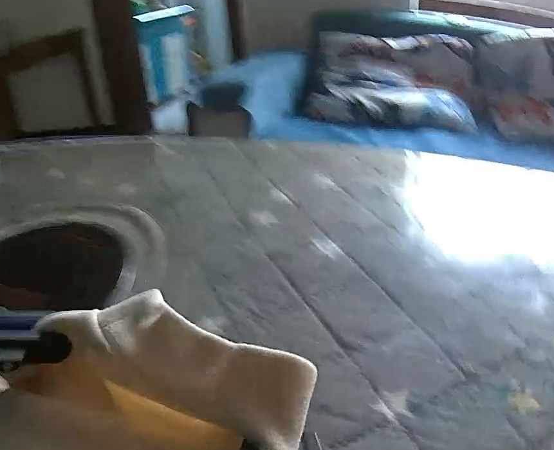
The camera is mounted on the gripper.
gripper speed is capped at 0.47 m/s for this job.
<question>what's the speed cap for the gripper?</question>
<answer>the gripper speed is capped at 0.47 m/s.</answer>
<question>How far does the camera sit from the quilted table located at <471, 333>?</question>
<answer>0.288 meters</answer>
<question>How far away from the viewer does the spot at pixel <523, 123> sit?</question>
<answer>1.619 meters</answer>
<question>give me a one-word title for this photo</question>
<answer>tabletop</answer>
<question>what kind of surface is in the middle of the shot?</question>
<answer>it's a shiny grey tabletop with diagonal lines and star shapes on it.</answer>
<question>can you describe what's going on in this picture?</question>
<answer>a cream-coloured fabric item is in the foreground, over a grey surface with a diagonal quilted-looking pattern and pale star shapes, with a dark round thing off to the left. behind it there's a blue-covered seat with patterned cushions. the shot is a bit blurry and bright light reflects off the right side of the surface.</answer>
